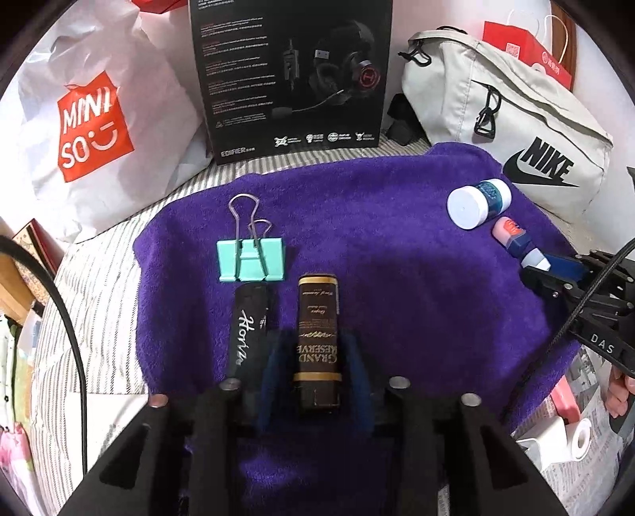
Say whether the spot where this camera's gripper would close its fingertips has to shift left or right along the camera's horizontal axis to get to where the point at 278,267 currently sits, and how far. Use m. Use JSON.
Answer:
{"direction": "left", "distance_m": 0.022}

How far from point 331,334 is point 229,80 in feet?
0.832

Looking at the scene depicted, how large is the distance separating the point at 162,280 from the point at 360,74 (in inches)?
10.87

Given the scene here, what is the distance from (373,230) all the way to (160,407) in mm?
170

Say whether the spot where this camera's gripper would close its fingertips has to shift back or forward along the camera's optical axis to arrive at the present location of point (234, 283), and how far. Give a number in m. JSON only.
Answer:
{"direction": "forward", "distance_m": 0.019}

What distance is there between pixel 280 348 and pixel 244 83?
25.0cm

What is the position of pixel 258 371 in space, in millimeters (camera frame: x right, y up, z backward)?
(-21, -36, -86)

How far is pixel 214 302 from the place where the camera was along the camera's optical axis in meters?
0.142

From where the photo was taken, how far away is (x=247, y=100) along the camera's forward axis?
0.663 ft

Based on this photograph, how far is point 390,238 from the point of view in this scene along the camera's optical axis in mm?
173

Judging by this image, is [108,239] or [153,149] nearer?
[153,149]

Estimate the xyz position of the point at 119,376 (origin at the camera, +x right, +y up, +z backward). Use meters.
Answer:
(-0.130, -0.068, -0.114)

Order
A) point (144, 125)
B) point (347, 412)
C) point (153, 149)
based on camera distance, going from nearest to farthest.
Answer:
point (347, 412) < point (144, 125) < point (153, 149)

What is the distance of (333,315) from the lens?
12.6cm

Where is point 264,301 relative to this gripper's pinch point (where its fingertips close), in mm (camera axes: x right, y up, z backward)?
(-27, 21, -1)

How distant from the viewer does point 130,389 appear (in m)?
0.110

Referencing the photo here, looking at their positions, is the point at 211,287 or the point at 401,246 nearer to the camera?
the point at 211,287

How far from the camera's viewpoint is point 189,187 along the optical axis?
0.234 meters

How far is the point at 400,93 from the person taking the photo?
290mm

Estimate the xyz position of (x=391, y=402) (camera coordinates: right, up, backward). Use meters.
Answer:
(0.025, -0.042, -0.070)

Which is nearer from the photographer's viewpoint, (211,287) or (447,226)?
(211,287)

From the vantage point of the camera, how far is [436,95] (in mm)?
213

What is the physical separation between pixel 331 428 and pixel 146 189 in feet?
0.849

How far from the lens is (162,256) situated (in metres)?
0.130

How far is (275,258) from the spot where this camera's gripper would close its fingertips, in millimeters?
53

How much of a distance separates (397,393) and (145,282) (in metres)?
0.136

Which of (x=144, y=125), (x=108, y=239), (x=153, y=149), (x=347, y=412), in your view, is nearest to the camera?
(x=347, y=412)
